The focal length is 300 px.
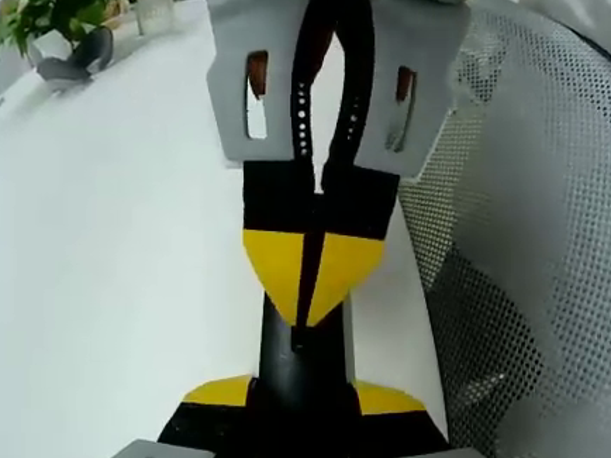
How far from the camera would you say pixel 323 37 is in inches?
3.73

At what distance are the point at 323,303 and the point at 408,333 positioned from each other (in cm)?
5.9

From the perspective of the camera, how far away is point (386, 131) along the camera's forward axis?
0.095 metres

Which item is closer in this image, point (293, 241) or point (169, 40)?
point (293, 241)

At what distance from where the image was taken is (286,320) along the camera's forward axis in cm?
13.2

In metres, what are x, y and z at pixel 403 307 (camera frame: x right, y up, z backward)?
(0.055, -0.044, -0.157)

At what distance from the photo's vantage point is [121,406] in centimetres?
11.4

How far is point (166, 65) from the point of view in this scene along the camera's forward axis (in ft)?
1.256

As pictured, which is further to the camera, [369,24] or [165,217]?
[165,217]

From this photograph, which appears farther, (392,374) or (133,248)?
(133,248)

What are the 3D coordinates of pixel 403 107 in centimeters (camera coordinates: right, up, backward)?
(3.4, 4.2, -9.4)

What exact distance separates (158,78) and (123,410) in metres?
0.410

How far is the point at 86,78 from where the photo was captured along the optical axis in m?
0.379

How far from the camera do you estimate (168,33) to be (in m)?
0.529

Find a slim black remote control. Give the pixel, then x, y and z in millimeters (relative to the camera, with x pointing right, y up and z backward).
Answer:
(300, 368), at (-2, -60, -118)

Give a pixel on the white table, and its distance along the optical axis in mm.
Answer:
[93,292], 154 mm

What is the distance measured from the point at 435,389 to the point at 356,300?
0.067 m

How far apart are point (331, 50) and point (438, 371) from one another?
447mm

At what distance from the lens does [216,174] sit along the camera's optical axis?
0.721 ft
